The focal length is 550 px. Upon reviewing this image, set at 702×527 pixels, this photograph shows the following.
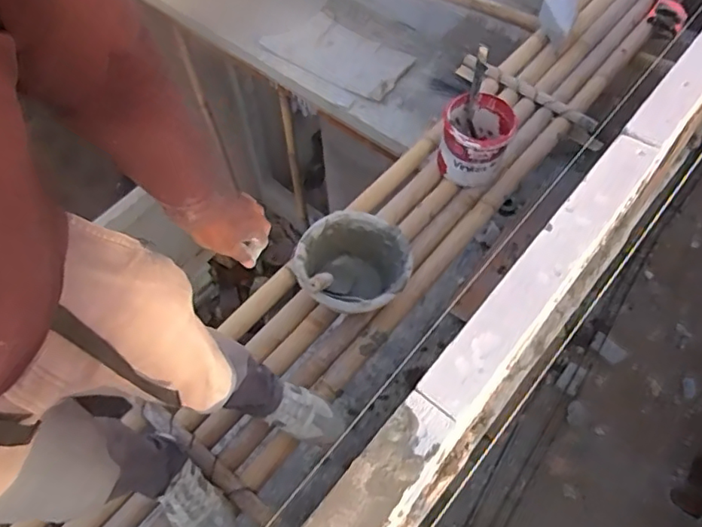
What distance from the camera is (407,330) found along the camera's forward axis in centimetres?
195.4

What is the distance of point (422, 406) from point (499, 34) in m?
2.048

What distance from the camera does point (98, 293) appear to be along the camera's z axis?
553mm

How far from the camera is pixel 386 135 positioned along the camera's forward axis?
2.404 meters

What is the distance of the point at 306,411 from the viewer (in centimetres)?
118.0

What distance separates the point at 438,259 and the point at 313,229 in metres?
0.367

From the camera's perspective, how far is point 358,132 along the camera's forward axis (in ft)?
8.131

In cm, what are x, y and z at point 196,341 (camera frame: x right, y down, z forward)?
(-19.4, 9.8, 68.8)

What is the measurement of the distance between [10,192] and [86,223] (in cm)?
26.4

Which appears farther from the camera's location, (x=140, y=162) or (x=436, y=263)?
(x=436, y=263)

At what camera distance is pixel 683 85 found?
98.9 centimetres

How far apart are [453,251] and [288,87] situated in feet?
4.938

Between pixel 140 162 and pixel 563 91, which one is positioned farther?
pixel 563 91

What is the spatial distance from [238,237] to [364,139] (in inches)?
74.82

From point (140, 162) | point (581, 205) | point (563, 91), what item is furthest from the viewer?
point (563, 91)

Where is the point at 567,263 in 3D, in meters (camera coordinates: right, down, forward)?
(0.322, 0.001, 0.815)

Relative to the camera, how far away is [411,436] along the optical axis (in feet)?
2.320

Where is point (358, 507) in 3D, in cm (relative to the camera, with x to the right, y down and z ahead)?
(0.9, 29.7, 66.7)

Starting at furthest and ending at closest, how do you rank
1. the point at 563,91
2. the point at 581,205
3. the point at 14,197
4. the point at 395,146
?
the point at 395,146, the point at 563,91, the point at 581,205, the point at 14,197

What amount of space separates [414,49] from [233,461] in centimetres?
210.1

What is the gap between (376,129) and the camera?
2416mm

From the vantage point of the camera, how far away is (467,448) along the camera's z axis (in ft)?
4.278

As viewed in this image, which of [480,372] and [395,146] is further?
[395,146]
